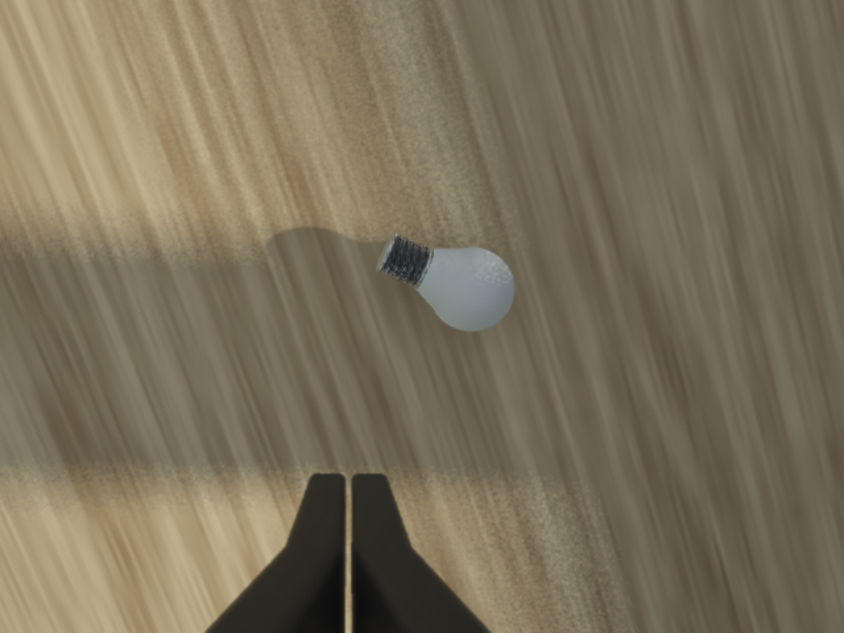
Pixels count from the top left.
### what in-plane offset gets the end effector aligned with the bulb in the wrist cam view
right: 3.1 cm, up: 3.7 cm

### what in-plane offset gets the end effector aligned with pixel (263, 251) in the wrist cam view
left: 2.9 cm, up: 4.6 cm

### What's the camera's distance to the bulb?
about 19.0 cm

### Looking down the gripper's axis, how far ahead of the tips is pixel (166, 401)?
about 10.8 cm

